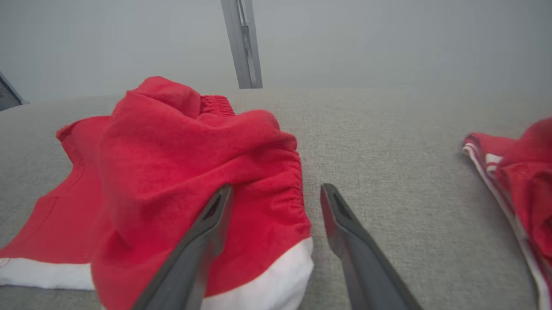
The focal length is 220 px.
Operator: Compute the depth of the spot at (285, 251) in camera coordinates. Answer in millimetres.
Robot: 96
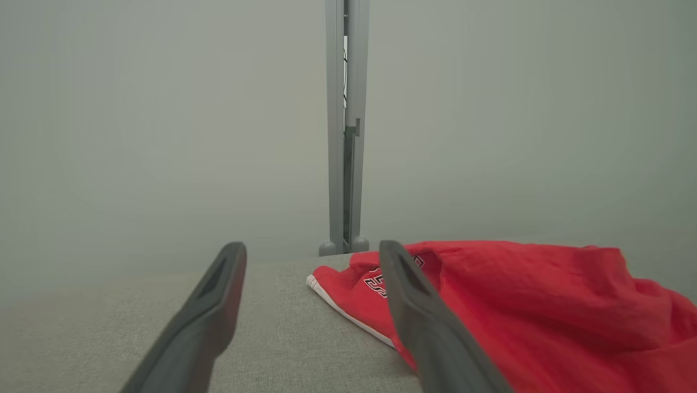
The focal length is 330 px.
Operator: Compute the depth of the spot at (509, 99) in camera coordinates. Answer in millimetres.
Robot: 727
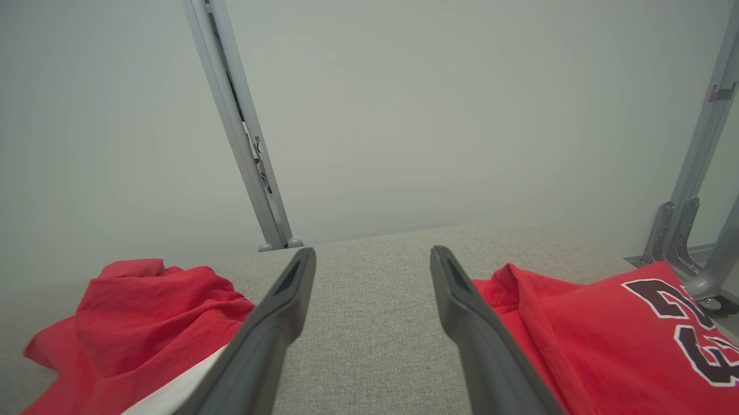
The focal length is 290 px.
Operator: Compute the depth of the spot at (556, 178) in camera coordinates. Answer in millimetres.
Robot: 668
